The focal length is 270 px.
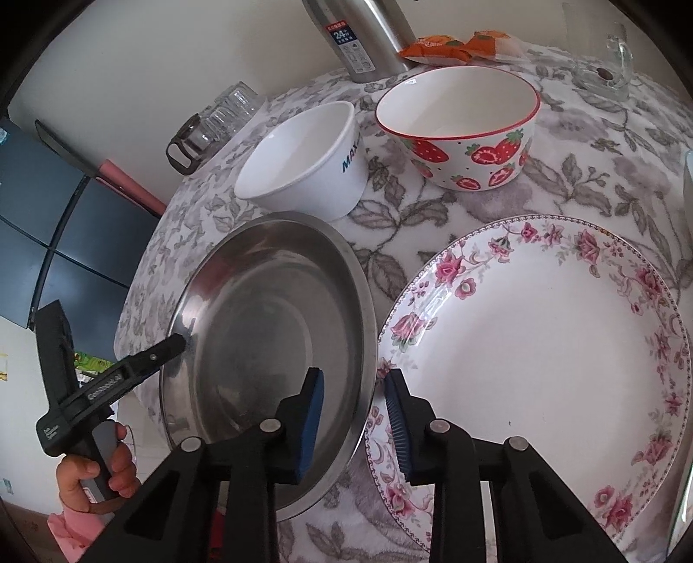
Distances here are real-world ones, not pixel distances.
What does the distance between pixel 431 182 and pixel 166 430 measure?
1.026 ft

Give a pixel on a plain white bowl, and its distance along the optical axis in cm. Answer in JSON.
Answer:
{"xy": [302, 160], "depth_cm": 23.9}

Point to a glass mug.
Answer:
(607, 65)

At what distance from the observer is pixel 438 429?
0.074m

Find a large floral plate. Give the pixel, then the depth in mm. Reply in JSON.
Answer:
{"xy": [541, 346], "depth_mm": 109}

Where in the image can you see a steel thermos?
[364, 39]

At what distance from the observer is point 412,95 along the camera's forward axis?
0.159 meters

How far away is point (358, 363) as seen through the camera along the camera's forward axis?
0.152m

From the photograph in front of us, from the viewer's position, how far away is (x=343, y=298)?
16.9cm

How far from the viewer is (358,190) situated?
0.655 feet

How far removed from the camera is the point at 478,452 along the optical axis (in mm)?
68

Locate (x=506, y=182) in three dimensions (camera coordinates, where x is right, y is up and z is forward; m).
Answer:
(0.106, 0.084, 0.146)

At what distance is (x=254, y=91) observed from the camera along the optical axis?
18.68 inches

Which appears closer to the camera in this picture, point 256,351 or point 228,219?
point 256,351

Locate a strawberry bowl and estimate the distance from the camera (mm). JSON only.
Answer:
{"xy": [458, 126], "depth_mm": 186}

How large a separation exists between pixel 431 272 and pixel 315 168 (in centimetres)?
9.6

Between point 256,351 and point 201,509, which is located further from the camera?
point 256,351

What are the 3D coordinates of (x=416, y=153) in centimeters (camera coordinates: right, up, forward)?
(3.9, 9.1, 13.6)

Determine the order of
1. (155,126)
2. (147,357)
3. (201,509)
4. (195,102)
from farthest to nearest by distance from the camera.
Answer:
1. (155,126)
2. (195,102)
3. (147,357)
4. (201,509)

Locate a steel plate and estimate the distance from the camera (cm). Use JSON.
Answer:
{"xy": [269, 325], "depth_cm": 20.4}

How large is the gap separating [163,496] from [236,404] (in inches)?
6.27

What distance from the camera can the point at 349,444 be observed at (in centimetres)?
10.9

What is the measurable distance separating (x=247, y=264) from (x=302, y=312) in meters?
0.081
